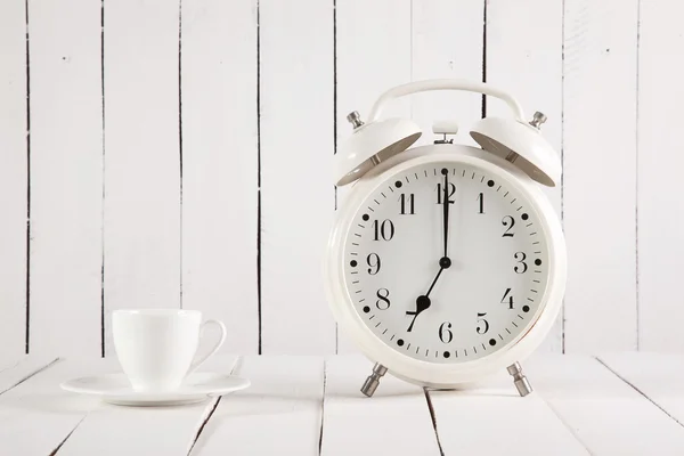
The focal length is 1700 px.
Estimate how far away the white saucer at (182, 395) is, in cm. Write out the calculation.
Endpoints: (61, 387), (250, 384)
Physical span ≈ 12.1 cm
Span in the image = √((250 − 61)² + (387 − 384)²) = 189 px
Depth = focal length × physical span / span in the image = 1700 × 12.1 / 189 = 108.8 cm
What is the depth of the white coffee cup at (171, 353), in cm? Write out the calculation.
Endpoints: (112, 334), (226, 334)
Physical span ≈ 7.4 cm
Span in the image = 226 − 112 = 114 px
Depth = focal length × physical span / span in the image = 1700 × 7.4 / 114 = 110.4 cm
